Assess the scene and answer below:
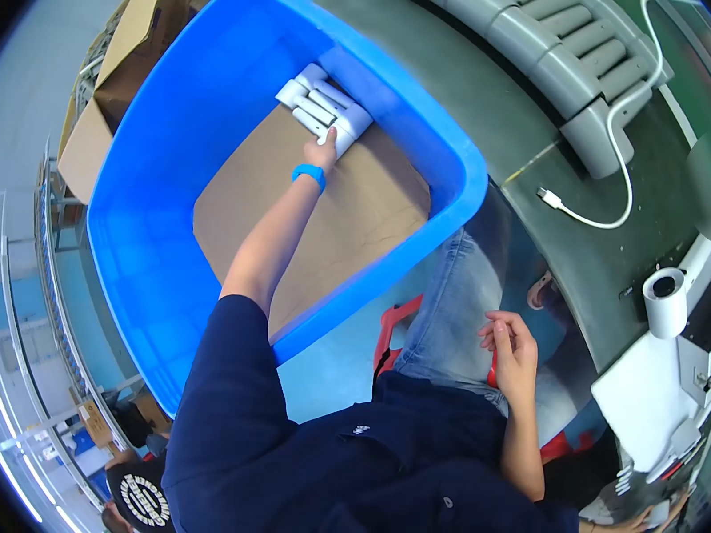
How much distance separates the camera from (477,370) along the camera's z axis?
0.41m

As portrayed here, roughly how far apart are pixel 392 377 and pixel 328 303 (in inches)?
11.58

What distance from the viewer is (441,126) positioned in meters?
0.17

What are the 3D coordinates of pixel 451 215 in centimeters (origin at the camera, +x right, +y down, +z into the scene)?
(6.9, -3.6, 18.7)

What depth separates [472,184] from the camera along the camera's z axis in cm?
17.8

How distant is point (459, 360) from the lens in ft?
1.36

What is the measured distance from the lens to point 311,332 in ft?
0.79

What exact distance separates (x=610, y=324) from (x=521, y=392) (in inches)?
5.14

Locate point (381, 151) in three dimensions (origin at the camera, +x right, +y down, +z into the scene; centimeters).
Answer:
(4.9, -22.4, 50.2)

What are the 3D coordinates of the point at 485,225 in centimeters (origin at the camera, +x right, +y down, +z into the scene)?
(21.7, -6.9, 42.0)

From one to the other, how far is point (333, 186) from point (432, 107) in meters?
0.38

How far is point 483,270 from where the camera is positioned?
41.8 centimetres

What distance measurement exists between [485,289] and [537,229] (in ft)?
0.75

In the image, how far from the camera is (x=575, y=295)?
199 mm

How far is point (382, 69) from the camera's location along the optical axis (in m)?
0.18

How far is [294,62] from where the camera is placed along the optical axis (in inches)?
17.61
